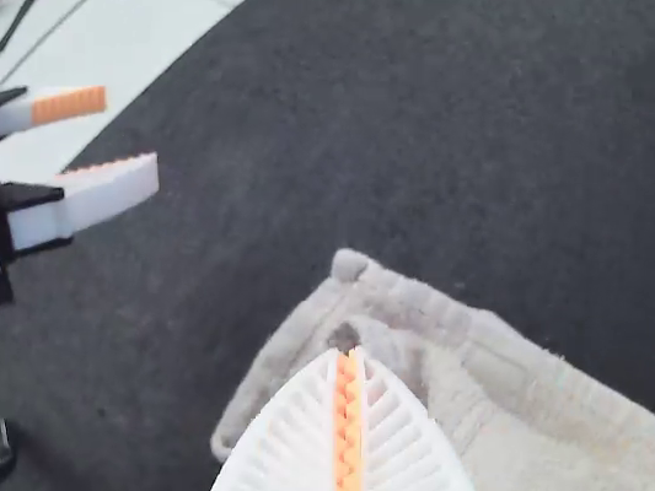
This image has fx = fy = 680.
[request] How far away does pixel (531, 413) sit from the point where this was shot (centimeters)? Roughly is fine. Answer in JSON.
[reply] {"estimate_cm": 23}
[request] i need the depth for pixel (211, 170)
(in centimeters) Roughly is fine. Answer in JSON.
[reply] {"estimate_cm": 38}
[request] Who's closer to the camera, pixel (347, 324) or pixel (310, 15)? Answer in JSON.
[reply] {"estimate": "pixel (347, 324)"}
[request] How far do you reckon pixel (310, 15) is from pixel (211, 170) (centimeters)? Roughly is fine. Answer in JSON.
[reply] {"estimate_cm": 12}
[request] what is distance of pixel (396, 174) to the camera
(in centimeters) Roughly is fine. Answer in JSON.
[reply] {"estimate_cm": 33}
